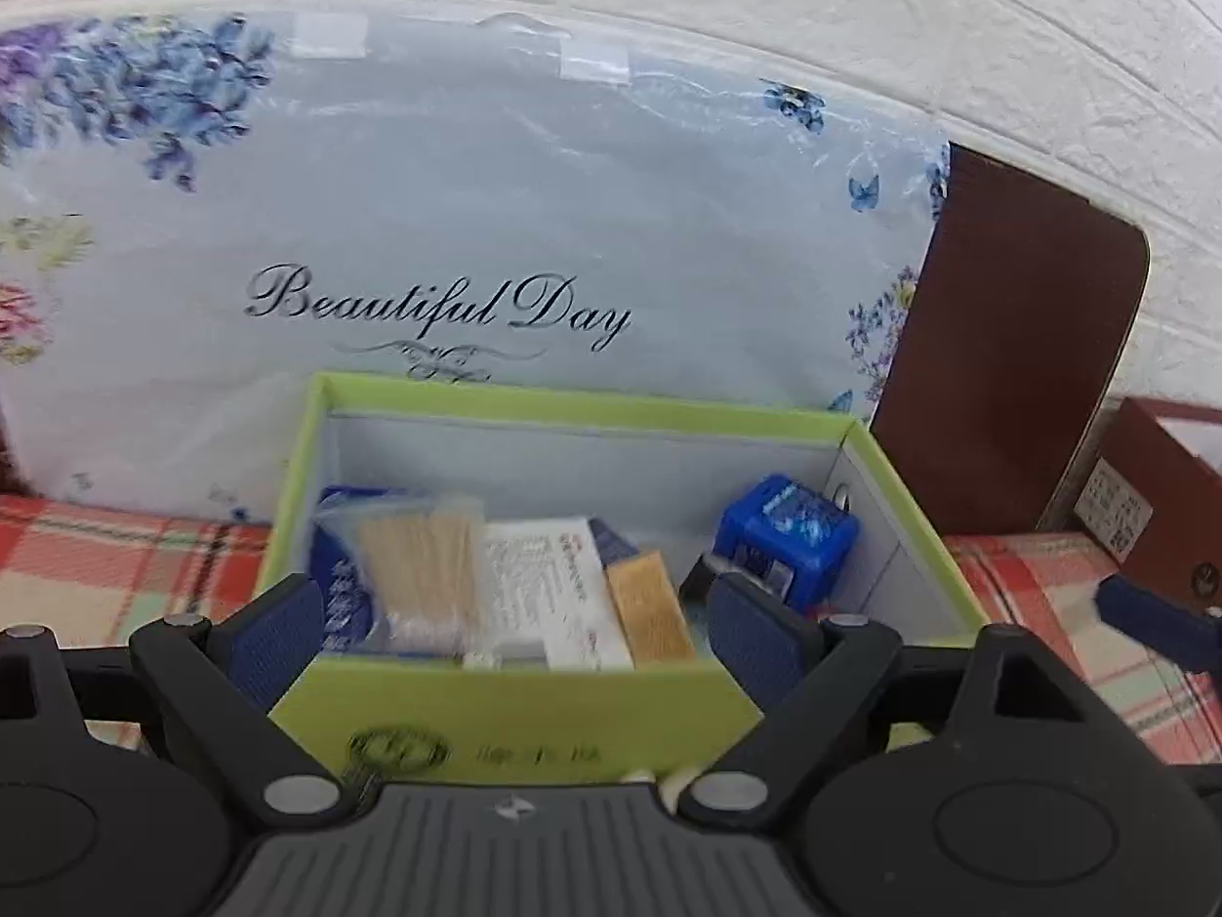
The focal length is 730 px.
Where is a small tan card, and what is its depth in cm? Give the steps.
Location: (650, 605)
Endpoints: (619, 622), (679, 603)
Span in the image = √((679 - 619)² + (622 - 603)²) = 63 px
Actual span ≈ 2.6 cm
Distance = focal length × actual span / span in the image = 730 × 2.6 / 63 = 30.1 cm
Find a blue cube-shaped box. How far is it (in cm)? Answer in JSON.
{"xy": [788, 526], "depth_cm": 32.7}
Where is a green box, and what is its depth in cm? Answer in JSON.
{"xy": [524, 723], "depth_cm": 22.5}
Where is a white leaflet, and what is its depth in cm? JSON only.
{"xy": [548, 585], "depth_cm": 30.0}
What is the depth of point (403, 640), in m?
0.257
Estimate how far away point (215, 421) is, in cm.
34.2
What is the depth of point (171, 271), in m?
0.297
